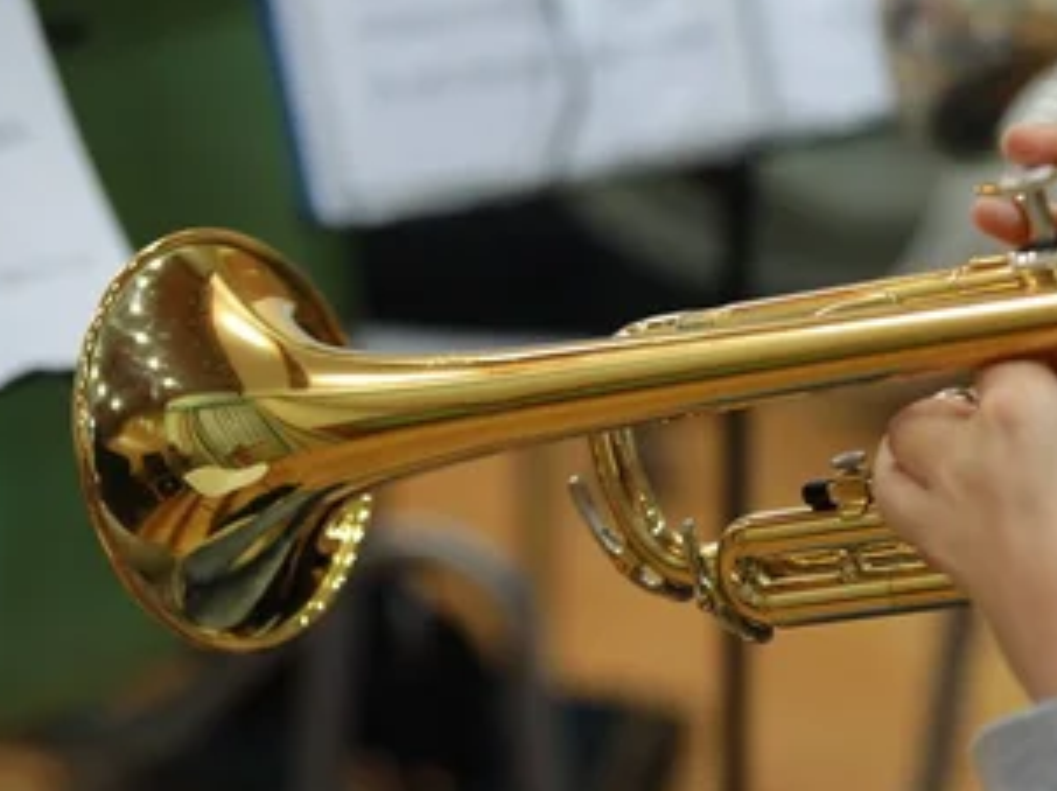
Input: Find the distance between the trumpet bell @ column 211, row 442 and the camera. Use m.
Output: around 1.083 metres
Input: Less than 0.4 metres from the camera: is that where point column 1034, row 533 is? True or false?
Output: false
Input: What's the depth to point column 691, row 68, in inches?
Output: around 61.6 inches
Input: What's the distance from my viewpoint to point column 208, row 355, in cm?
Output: around 108.7 centimetres
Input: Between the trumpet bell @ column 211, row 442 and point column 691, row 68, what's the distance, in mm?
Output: around 523 millimetres
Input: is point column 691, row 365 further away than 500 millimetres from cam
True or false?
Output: true
